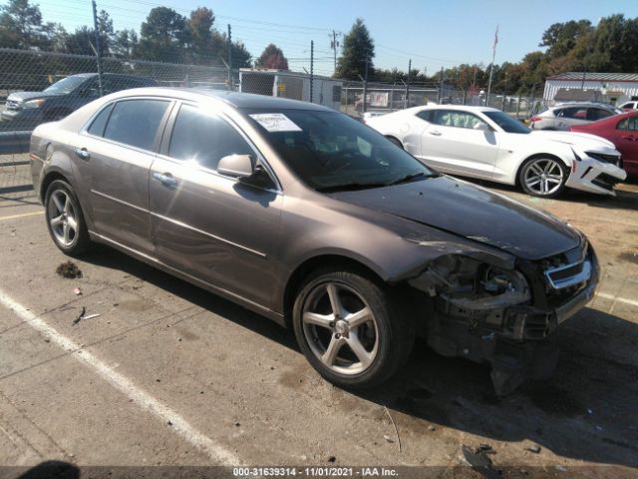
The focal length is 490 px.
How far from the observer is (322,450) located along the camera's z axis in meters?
2.41

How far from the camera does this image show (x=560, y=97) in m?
51.8

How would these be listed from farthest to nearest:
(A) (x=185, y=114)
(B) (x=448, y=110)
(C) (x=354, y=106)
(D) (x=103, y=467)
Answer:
(C) (x=354, y=106) > (B) (x=448, y=110) > (A) (x=185, y=114) > (D) (x=103, y=467)

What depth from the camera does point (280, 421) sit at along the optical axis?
102 inches

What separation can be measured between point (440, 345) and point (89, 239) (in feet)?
11.2

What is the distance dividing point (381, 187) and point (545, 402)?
1660 millimetres

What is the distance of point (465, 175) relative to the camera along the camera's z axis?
9266 millimetres

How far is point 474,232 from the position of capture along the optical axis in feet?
8.92

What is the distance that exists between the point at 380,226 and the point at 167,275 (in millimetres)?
2521

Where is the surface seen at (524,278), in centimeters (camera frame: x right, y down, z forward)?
(107, 20, 252)

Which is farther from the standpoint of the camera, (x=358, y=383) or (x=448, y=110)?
(x=448, y=110)

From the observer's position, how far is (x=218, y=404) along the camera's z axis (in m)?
2.72

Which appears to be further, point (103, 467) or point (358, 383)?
point (358, 383)

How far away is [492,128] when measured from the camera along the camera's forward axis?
350 inches

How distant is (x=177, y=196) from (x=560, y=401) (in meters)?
2.81

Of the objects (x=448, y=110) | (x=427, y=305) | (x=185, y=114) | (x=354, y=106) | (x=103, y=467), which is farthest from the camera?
(x=354, y=106)

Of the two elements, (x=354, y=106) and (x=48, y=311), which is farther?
(x=354, y=106)

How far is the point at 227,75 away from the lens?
13.2 m

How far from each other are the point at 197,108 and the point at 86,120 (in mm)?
1498

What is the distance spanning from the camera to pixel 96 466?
2.24 metres

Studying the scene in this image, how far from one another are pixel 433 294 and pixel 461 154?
7.23 m

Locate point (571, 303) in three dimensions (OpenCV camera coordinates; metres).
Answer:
(1.42, 0.36, 2.72)

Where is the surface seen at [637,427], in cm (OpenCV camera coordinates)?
(175, 103, 267)
